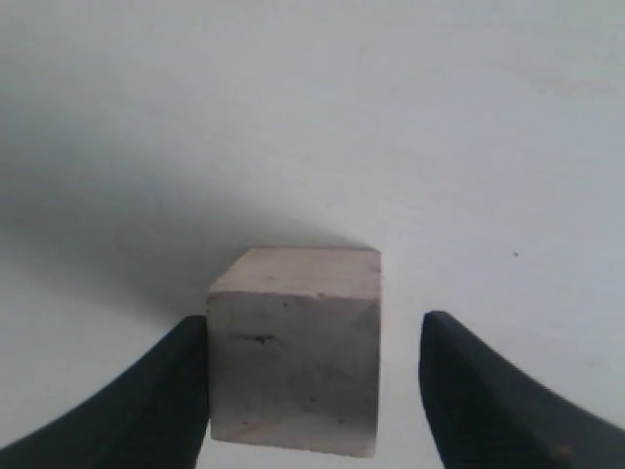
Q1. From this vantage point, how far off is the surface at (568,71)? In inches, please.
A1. Somewhere near 4.8 in.

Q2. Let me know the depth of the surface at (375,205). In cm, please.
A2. Maybe 13.6 cm.

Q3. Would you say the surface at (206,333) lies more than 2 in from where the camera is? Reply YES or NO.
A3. YES

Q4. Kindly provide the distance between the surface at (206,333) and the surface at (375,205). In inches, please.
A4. Around 2.3 in, point to point.

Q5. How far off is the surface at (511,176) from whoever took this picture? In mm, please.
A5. About 129 mm from the camera.

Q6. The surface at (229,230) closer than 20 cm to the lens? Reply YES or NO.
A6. YES

